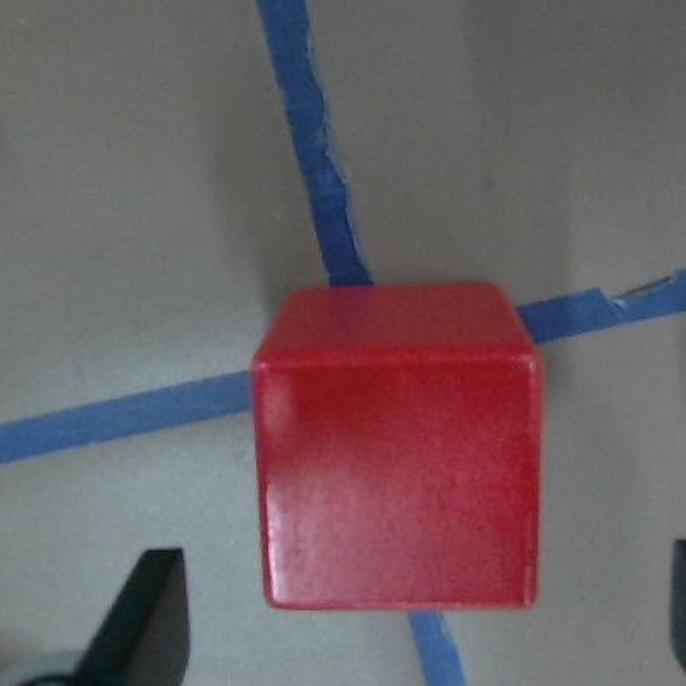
What distance is the red block seen at (398,394) from the robot's fingertips? -> 46 mm
